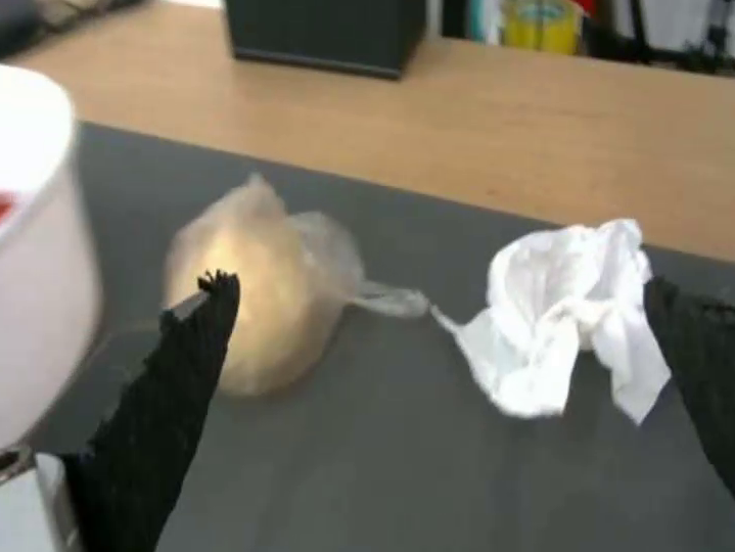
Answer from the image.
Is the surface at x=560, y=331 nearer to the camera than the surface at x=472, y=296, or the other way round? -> surface at x=560, y=331
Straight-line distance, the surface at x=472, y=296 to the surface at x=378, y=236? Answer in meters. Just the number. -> 0.078
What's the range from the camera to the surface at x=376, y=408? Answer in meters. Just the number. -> 0.256
